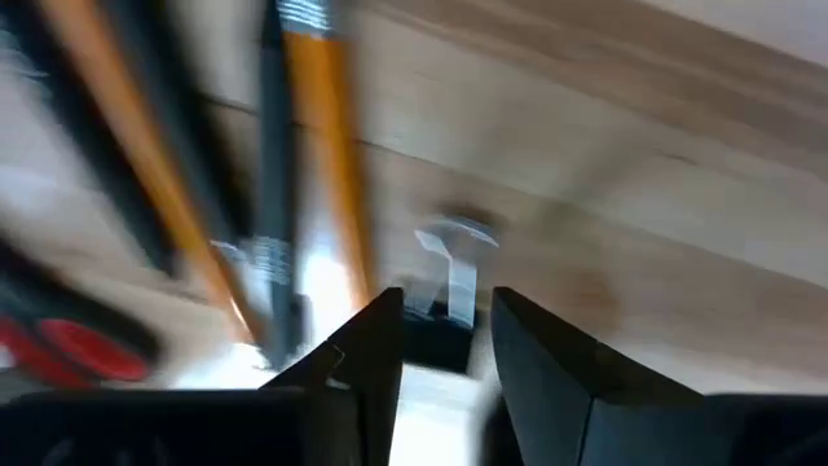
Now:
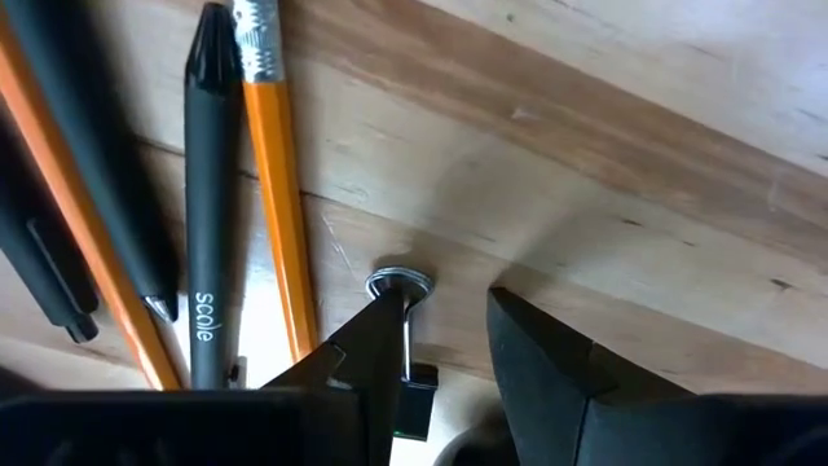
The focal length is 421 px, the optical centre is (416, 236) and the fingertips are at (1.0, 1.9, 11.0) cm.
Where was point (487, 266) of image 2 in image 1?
[532, 207]
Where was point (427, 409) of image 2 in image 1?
[465, 351]
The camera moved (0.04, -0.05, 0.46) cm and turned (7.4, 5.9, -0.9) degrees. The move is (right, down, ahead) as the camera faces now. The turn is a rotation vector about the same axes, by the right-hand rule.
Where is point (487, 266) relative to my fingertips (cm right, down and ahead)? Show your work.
In image 1: (532, 207)
Lens distortion: small
Corrected for the turn = (532, 207) rotated by (-7.4, -5.9, 0.9) degrees = (486, 263)
Disparity in y = 263 - 266 = -3 px, too small to triangulate
Depth ≈ 9.8 cm
Right of the camera = (x - centre x) · depth / focal length = (487 - 416) · 9.8 / 421 = 1.7 cm
Down from the camera = (y - centre y) · depth / focal length = (266 - 236) · 9.8 / 421 = 0.7 cm
Offset = (right, down, depth) - fingertips = (1.7, 0.7, 9.8) - (1.0, 1.9, 11.0) = (0.7, -1.2, -1.2) cm
Between the fingers? maybe
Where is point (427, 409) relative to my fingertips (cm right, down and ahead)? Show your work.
In image 1: (465, 351)
Lens distortion: small
Corrected for the turn = (465, 351) rotated by (-7.4, -5.9, 0.9) degrees = (420, 411)
Disparity in x = 420 - 427 = -7 px, too small to triangulate
Depth ≈ 12.3 cm
Right of the camera = (x - centre x) · depth / focal length = (427 - 416) · 12.3 / 421 = 0.3 cm
Down from the camera = (y - centre y) · depth / focal length = (409 - 236) · 12.3 / 421 = 5.1 cm
Offset = (right, down, depth) - fingertips = (0.3, 5.1, 12.3) - (1.0, 1.9, 11.0) = (-0.7, 3.2, 1.3) cm
Between the fingers? no
